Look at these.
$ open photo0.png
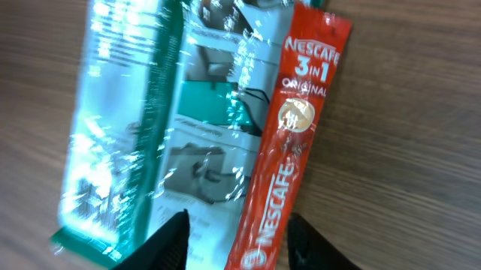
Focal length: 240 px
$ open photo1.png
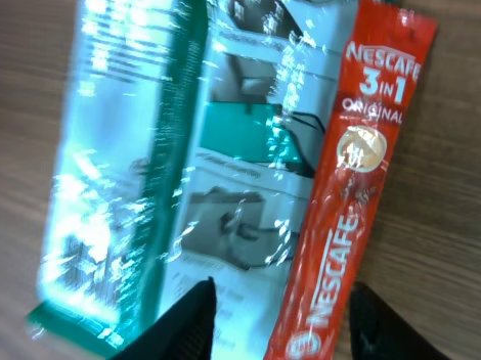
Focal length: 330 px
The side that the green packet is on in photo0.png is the left.
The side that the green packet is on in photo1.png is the left.
